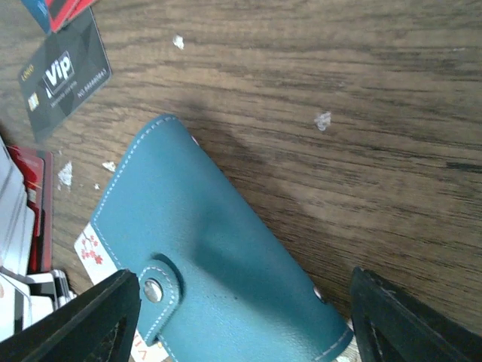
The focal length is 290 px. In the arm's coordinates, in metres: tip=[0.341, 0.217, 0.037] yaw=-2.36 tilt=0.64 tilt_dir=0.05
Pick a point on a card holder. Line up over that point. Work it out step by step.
Card holder: at (227, 297)
Going straight down, the gripper lands at: (249, 283)
Error right in the image ≈ -0.008 m
Error up in the image ≈ -0.006 m
Image right, in the arm's axes = (cos(yaw), sin(yaw)) = (cos(-2.36), sin(-2.36)) = (-0.710, -0.704)
Image up, in the arm's axes = (-sin(yaw), cos(yaw)) = (0.704, -0.710)
Move = error right × image right + error up × image up = -0.008 × (-0.710, -0.704) + (-0.006) × (0.704, -0.710) = (0.001, 0.010) m
New position = tip + move = (0.341, 0.217) + (0.001, 0.010) = (0.342, 0.227) m
Length of the move = √(0.001² + 0.010²) = 0.010 m
Already lined up (within 0.02 m)? 0.010 < 0.02, so yes
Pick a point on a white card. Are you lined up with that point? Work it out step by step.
White card: at (98, 263)
Going straight down, the gripper lands at: (249, 283)
Error right in the image ≈ -0.109 m
Error up in the image ≈ -0.015 m (measured in the arm's xy plane; from this camera angle, the point appears above the landing spot)
Image right, in the arm's axes = (cos(yaw), sin(yaw)) = (cos(-2.36), sin(-2.36)) = (-0.710, -0.704)
Image up, in the arm's axes = (-sin(yaw), cos(yaw)) = (0.704, -0.710)
Move = error right × image right + error up × image up = -0.109 × (-0.710, -0.704) + (-0.015) × (0.704, -0.710) = (0.067, 0.087) m
New position = tip + move = (0.341, 0.217) + (0.067, 0.087) = (0.408, 0.304) m
Length of the move = √(0.067² + 0.087²) = 0.110 m
Lined up (within 0.02 m)? 0.110 ≥ 0.02, so no
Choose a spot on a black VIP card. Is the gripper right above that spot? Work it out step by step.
Black VIP card: at (69, 67)
Going straight down, the gripper lands at: (249, 283)
Error right in the image ≈ -0.128 m
Error up in the image ≈ 0.100 m
Image right, in the arm's axes = (cos(yaw), sin(yaw)) = (cos(-2.36), sin(-2.36)) = (-0.710, -0.704)
Image up, in the arm's axes = (-sin(yaw), cos(yaw)) = (0.704, -0.710)
Move = error right × image right + error up × image up = -0.128 × (-0.710, -0.704) + 0.100 × (0.704, -0.710) = (0.161, 0.019) m
New position = tip + move = (0.341, 0.217) + (0.161, 0.019) = (0.502, 0.236) m
Length of the move = √(0.161² + 0.019²) = 0.162 m
Lined up (within 0.02 m)? 0.162 ≥ 0.02, so no
